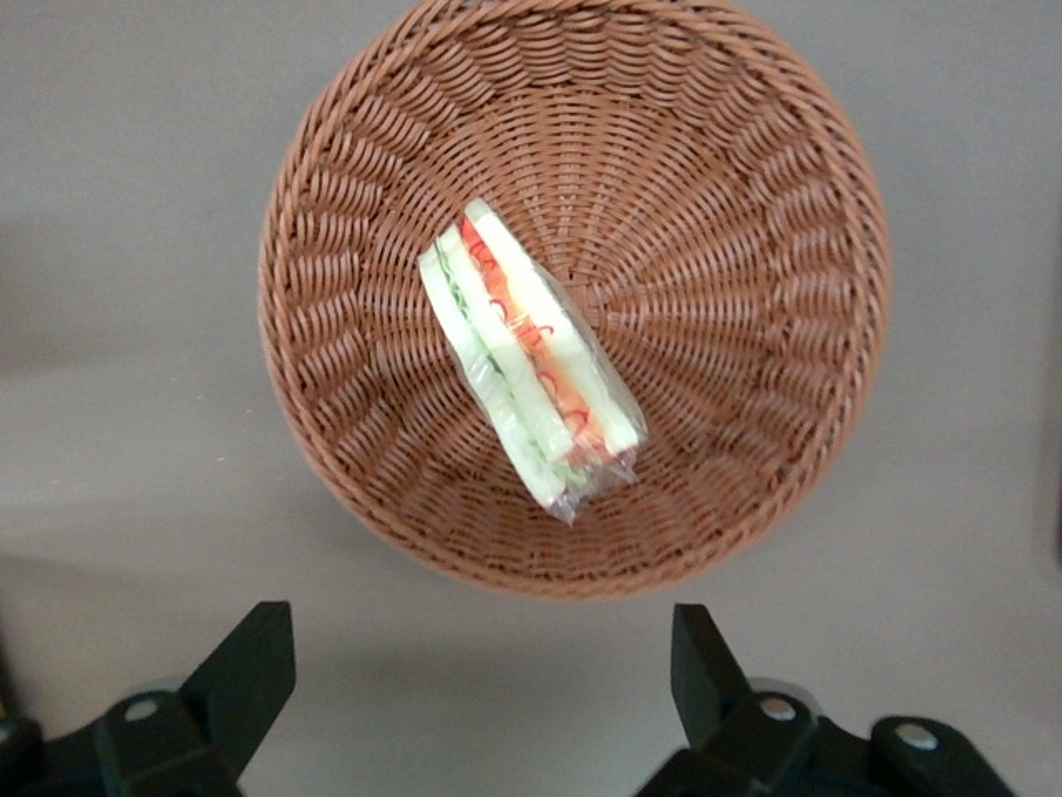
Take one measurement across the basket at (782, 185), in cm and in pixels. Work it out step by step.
Real size ≈ 28.9 cm
Edge pixels: (259, 299), (886, 299)
Size in pixels = 886 - 259 = 627 px
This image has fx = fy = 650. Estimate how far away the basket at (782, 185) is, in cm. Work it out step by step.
Distance from the camera = focal length · real size / size in pixels = 650 · 28.9 / 627 = 30.0 cm
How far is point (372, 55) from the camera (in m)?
0.27
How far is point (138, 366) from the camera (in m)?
0.36
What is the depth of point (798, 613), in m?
0.40
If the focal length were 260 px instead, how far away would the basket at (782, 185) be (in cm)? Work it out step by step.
Distance from the camera = focal length · real size / size in pixels = 260 · 28.9 / 627 = 12.0 cm
